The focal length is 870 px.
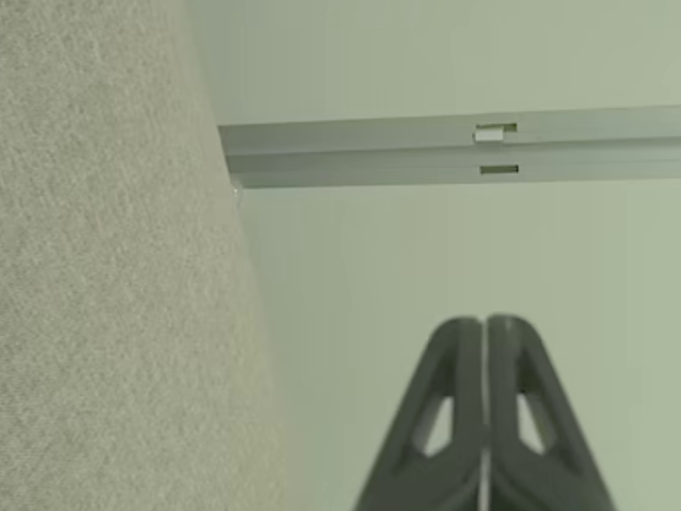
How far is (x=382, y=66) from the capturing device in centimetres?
72.8

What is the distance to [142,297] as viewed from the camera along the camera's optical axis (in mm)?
326

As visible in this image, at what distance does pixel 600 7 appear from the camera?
66.9 centimetres

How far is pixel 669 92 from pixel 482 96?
0.156m

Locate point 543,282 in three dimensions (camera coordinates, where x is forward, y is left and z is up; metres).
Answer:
(0.821, -0.200, -0.025)

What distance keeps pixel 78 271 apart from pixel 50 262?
0.56 inches

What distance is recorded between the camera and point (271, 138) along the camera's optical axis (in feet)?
2.581

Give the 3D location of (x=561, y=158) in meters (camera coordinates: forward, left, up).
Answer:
(0.743, -0.196, 0.086)

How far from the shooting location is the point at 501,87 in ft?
2.353

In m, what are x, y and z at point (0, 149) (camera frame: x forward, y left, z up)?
(0.248, 0.090, 0.029)

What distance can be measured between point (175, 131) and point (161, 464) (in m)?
0.133

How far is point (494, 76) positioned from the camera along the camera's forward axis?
2.346ft

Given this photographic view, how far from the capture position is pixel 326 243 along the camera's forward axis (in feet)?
2.771

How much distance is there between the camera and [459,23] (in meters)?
0.696

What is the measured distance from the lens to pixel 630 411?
2.919 ft

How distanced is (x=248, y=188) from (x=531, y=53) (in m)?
0.289
